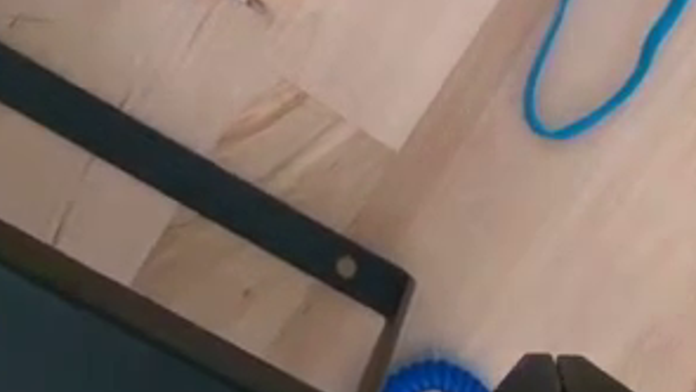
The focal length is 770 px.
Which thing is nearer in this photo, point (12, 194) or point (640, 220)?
point (640, 220)

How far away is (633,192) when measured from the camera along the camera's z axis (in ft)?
0.735

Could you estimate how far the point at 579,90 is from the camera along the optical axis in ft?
0.737

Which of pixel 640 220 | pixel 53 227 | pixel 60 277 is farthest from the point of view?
pixel 53 227

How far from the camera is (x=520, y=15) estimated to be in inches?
8.89

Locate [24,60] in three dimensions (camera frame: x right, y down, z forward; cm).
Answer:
(-9.2, -3.9, 24.7)

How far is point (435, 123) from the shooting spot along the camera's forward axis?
23.2 centimetres

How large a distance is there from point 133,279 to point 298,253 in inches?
2.02

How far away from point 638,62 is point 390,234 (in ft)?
0.299

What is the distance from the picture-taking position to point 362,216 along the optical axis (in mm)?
237

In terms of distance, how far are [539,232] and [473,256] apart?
2.2 cm

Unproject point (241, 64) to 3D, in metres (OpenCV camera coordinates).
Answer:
(-0.030, -0.038, 0.239)

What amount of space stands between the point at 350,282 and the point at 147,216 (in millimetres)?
64

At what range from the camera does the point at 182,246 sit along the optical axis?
245mm

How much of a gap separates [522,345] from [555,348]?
1.0cm

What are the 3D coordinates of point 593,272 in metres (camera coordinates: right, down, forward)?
(0.076, 0.024, 0.227)

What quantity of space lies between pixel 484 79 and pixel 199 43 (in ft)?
0.278

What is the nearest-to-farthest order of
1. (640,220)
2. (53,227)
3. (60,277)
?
1. (60,277)
2. (640,220)
3. (53,227)

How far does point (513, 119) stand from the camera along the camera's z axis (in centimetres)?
22.8

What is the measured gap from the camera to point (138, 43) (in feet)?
0.798

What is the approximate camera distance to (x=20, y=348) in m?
0.107

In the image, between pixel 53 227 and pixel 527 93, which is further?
pixel 53 227

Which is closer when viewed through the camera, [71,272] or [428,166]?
[71,272]
